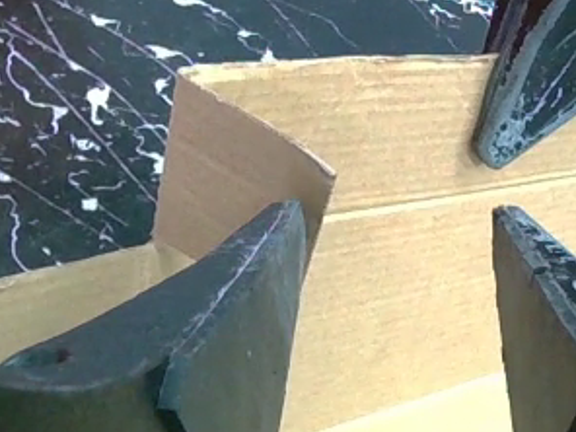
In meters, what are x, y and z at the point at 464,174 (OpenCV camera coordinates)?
(0.049, -0.011, 0.206)

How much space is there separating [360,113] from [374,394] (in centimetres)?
9.8

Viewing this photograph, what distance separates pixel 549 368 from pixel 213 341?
42mm

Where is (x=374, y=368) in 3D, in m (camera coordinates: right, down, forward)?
(0.026, 0.045, 0.230)

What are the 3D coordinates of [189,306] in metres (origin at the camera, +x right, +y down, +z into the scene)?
(-0.012, 0.011, 0.097)

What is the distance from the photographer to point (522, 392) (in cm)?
11.7

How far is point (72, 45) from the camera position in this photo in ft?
1.225

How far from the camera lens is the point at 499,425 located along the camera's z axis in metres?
0.284

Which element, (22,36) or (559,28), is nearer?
(559,28)

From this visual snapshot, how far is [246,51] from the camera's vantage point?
395 millimetres

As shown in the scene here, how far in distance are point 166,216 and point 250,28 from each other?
0.819ft

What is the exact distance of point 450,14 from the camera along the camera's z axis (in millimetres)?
444

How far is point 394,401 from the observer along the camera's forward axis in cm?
24.3

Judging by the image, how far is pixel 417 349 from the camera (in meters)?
0.236

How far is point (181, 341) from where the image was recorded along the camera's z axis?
3.38 inches

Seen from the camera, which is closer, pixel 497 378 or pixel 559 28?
pixel 559 28

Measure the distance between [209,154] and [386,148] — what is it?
1.94 inches

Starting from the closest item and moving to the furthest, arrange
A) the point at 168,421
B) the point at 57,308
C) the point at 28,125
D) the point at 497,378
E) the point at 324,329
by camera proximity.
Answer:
1. the point at 168,421
2. the point at 57,308
3. the point at 324,329
4. the point at 497,378
5. the point at 28,125

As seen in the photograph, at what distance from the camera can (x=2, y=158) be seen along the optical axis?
339 millimetres

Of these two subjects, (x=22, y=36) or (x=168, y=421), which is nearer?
(x=168, y=421)

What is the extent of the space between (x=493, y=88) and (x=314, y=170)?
6.9cm

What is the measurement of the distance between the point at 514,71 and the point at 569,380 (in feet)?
0.384

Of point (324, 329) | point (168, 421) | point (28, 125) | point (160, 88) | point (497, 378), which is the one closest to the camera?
point (168, 421)
